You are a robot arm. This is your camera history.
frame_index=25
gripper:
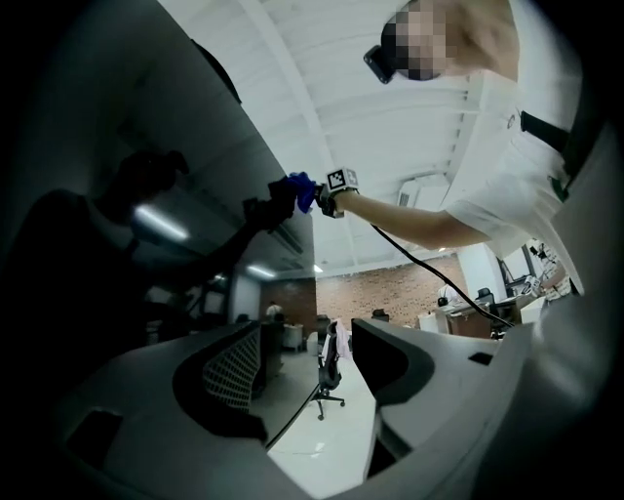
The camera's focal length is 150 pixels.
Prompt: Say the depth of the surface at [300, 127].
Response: 1.19 m

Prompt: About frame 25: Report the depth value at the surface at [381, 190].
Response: 1.94 m

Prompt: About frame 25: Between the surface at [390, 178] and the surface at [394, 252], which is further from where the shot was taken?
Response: the surface at [394, 252]

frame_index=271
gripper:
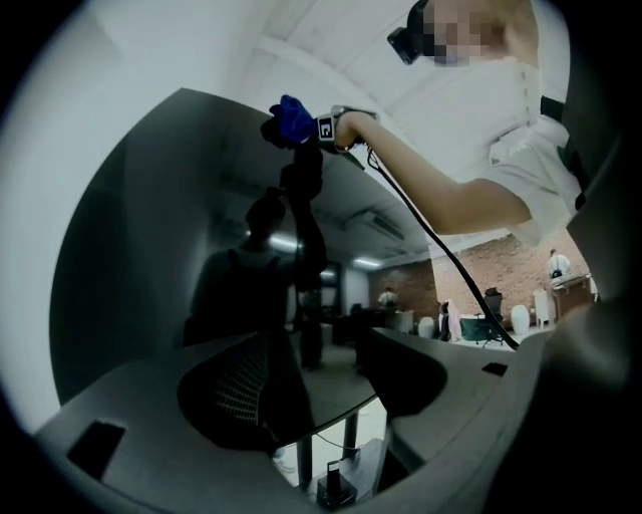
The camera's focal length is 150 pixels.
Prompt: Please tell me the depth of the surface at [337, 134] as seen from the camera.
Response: 0.26 m

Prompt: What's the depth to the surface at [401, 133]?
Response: 1.22 m

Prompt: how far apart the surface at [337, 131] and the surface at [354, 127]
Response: 0.04 m

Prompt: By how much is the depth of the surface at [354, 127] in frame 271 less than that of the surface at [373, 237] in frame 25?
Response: 2.84 m

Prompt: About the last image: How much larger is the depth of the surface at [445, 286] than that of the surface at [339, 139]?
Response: 3.24 m

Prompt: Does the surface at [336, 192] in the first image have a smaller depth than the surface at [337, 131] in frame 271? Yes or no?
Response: no

